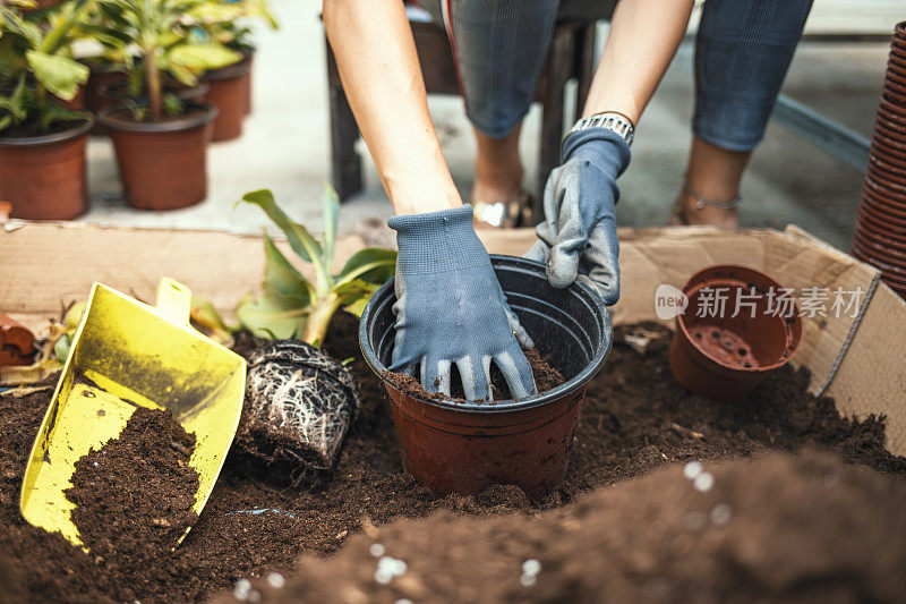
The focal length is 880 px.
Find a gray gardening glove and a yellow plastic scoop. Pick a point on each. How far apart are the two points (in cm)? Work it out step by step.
Gray gardening glove: at (453, 307), depth ~ 77.4 cm
Yellow plastic scoop: at (128, 382), depth ~ 84.7 cm
Difference in the image plane ~ 32.2 cm
Depth difference = 84.7 - 77.4 = 7.3 cm
Distance = sqrt(difference in the image plane**2 + depth difference**2) = sqrt(32.2**2 + 7.3**2) = 33.0 cm
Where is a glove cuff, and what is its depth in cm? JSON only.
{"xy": [437, 241], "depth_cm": 79.0}
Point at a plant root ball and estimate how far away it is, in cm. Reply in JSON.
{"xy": [297, 405], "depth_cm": 81.0}
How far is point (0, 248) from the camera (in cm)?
105.1
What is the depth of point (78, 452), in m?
0.782
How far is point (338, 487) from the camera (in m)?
0.819
